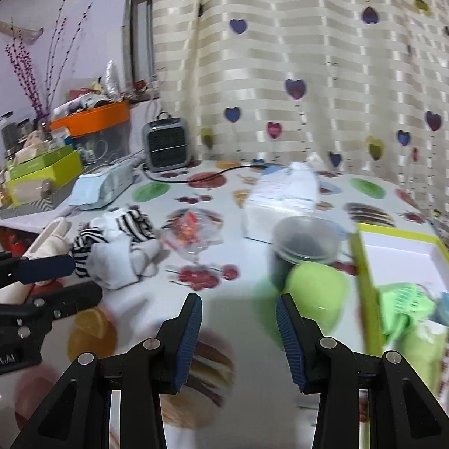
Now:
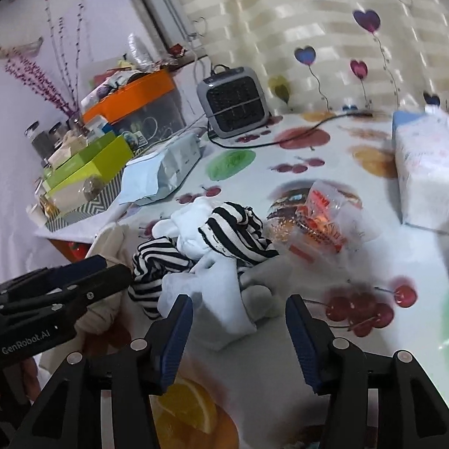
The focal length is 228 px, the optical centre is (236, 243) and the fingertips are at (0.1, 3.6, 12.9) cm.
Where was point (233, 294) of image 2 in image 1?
[125, 255]
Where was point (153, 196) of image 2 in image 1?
[92, 204]
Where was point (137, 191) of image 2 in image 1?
[82, 198]
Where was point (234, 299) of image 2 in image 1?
[125, 258]
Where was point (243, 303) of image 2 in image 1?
[129, 260]
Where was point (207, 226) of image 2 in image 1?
[121, 218]
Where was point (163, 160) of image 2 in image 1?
[105, 180]
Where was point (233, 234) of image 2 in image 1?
[133, 224]
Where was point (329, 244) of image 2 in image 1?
[186, 241]
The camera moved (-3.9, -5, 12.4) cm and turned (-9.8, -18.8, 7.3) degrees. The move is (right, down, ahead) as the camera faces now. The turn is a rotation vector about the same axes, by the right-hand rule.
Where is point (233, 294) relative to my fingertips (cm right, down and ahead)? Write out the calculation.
Same point in image 1: (125, 255)
Lens distortion: large, but it mostly cancels out here
With the camera's turn undone = (125, 255) rotated by (9.8, 18.8, -7.3) degrees = (207, 225)
Parallax in y = 225 - 294 = -69 px
Pixels from centre = 225 - 243 = -18 px
Depth = (focal length × move down - pixels from centre × move ahead) / parallax = (228 × (-5) - (-18) × 12.4) / (-69) = (-1140 - (-223.2)) / (-69) = -916.8 / (-69) = 13.3 cm
Right of the camera = (x - centre x) × depth / focal length = (233 - 236) × 13.3 / 228 = -0.2 cm
Down from the camera = (y - centre y) × depth / focal length = (294 - 243) × 13.3 / 228 = 3.0 cm
Offset = (right, down, depth) - fingertips = (-0.2, 3.0, 13.3) - (0.1, 3.6, 12.9) = (-0.3, -0.6, 0.4) cm
Would the fingertips close on that exact spot? maybe
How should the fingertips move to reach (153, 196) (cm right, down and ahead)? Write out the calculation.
Same point in image 1: (92, 204)
Lens distortion: too large to triangulate
Estimated depth ≈ 30.5 cm
Right of the camera ≈ -12.0 cm
Down from the camera ≈ -6.7 cm
Offset = (right, down, depth) - fingertips = (-12.0, -6.7, 30.5) - (0.1, 3.6, 12.9) = (-12.1, -10.3, 17.6) cm
Would the fingertips close on that exact spot? no
